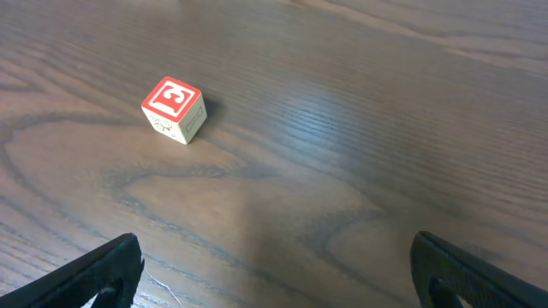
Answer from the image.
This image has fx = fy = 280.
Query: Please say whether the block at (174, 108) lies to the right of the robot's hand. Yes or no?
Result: No
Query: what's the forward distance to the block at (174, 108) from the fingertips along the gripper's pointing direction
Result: 10.6 cm ahead.
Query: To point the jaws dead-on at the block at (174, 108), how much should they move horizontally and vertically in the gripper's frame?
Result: Move 6.5 cm to the left and 2.2 cm up.
